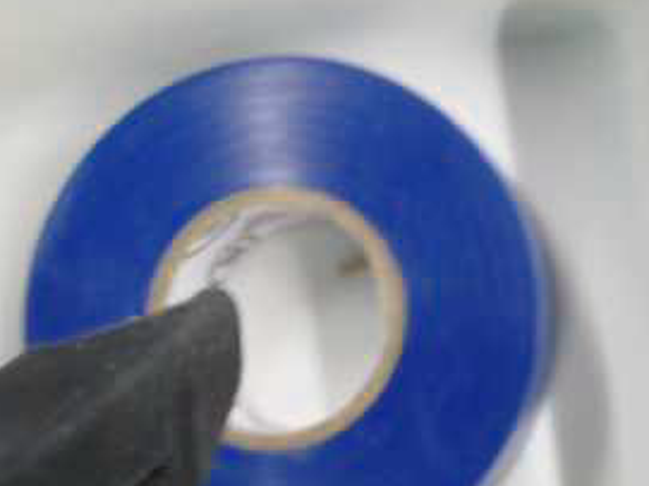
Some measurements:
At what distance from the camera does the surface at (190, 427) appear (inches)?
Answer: I'd estimate 6.0 inches.
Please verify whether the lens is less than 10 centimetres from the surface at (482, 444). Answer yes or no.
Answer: No.
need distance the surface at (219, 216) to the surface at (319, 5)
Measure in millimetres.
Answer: The distance is about 36 millimetres.
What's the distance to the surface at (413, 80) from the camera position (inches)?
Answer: I'd estimate 9.1 inches.
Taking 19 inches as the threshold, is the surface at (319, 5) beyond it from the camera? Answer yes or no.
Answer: No.
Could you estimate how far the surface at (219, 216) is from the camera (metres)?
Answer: 0.214 metres.
